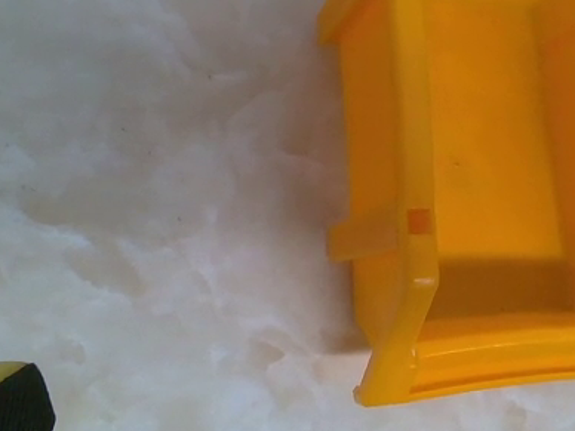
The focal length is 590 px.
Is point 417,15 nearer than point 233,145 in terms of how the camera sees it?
Yes

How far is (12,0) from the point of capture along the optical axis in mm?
218

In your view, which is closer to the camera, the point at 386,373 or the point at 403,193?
the point at 403,193

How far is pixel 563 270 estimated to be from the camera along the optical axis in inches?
9.88

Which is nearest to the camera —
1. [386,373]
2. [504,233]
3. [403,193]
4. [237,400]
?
[403,193]

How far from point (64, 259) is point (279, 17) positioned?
0.418 feet

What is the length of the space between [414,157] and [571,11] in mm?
150

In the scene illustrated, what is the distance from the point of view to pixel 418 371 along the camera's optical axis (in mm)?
188

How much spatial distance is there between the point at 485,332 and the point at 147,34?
0.167 m

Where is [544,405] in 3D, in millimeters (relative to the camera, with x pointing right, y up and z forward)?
(109, -80, 243)

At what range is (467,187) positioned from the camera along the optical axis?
24.7 centimetres

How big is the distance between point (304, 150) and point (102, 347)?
104 millimetres

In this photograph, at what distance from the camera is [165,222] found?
0.717ft

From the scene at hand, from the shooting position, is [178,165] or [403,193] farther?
[178,165]

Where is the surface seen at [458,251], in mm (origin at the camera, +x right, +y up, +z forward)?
(72, -15, 241)

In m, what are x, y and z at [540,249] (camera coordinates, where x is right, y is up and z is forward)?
(0.111, -0.015, 0.250)

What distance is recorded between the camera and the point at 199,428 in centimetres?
21.1

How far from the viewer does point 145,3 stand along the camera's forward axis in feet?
0.751

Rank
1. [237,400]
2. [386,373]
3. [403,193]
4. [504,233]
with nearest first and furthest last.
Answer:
[403,193] → [386,373] → [237,400] → [504,233]

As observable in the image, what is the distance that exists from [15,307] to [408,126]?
143 mm

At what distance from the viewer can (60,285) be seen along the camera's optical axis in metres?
0.208

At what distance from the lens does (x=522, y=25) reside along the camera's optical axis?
266mm

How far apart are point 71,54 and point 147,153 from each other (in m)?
0.047
